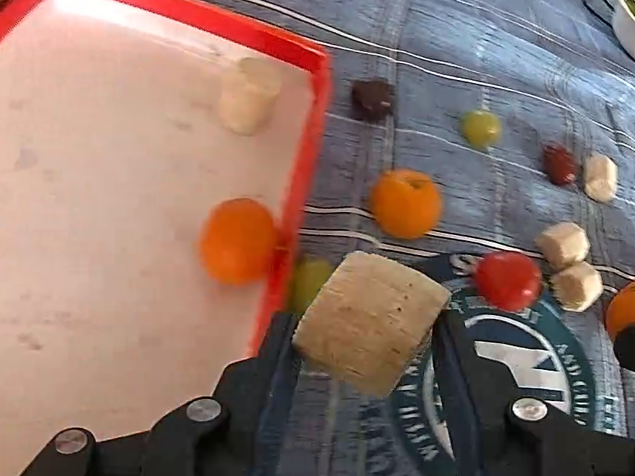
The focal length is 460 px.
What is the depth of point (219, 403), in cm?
7.6
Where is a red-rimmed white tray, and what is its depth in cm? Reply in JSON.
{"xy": [10, 282], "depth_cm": 14.9}
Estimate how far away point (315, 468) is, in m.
0.161
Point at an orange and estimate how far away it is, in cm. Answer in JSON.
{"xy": [406, 199], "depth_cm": 22.3}
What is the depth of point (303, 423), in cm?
17.1
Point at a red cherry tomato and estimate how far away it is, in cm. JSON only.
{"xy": [509, 279], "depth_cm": 21.5}
